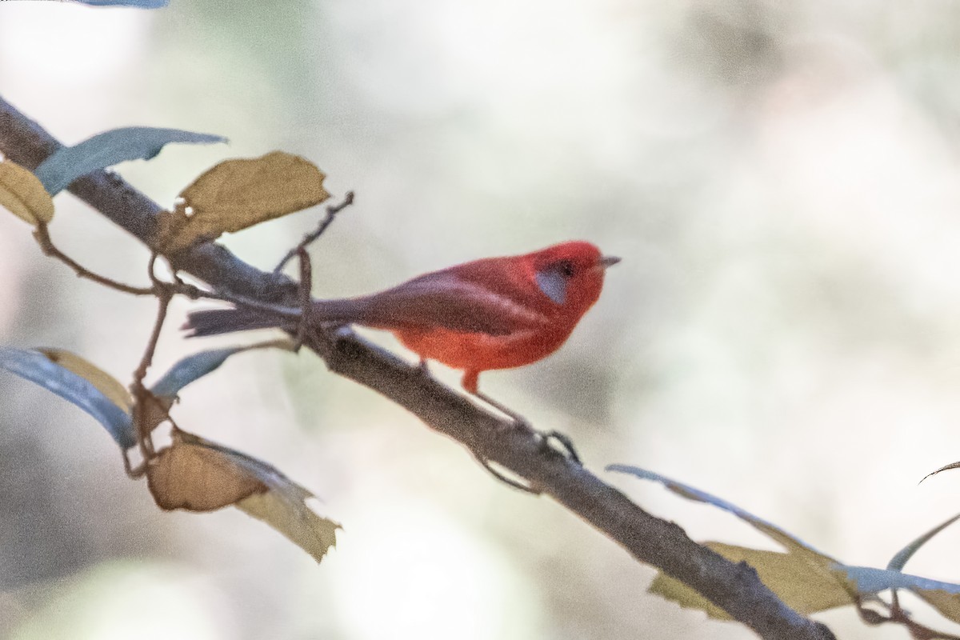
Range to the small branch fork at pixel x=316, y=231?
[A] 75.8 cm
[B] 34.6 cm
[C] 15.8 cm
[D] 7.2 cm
B
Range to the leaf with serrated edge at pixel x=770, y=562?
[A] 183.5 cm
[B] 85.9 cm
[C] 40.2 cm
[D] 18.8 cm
C
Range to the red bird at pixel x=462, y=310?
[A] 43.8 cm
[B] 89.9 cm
A
